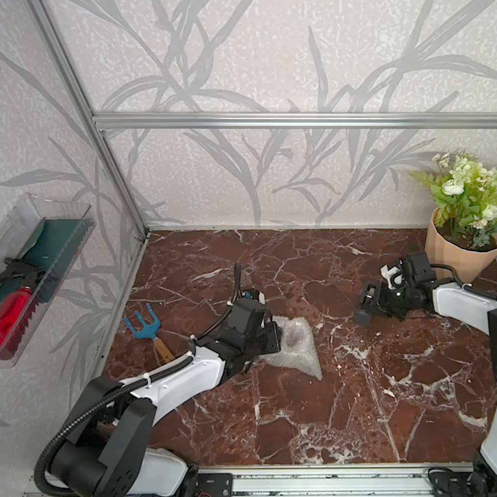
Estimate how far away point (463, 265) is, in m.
0.978
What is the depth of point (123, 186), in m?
1.100
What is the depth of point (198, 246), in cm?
118.9
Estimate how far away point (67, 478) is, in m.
0.433
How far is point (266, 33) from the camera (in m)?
0.825
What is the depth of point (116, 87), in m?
0.908
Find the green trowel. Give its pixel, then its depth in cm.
(48, 258), 72.7 cm
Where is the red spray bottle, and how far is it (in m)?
(3, 332), 0.573 m
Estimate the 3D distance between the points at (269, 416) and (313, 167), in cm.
68.7
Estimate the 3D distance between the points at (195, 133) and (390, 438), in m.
0.904
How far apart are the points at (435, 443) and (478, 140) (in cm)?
79.4
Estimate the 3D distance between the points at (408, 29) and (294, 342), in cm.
75.6
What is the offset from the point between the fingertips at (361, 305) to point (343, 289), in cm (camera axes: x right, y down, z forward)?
-3.8, -3.7, 9.7
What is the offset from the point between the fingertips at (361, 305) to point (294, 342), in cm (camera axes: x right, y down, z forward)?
-17.5, 7.9, -8.4
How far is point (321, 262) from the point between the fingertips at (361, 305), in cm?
21.9
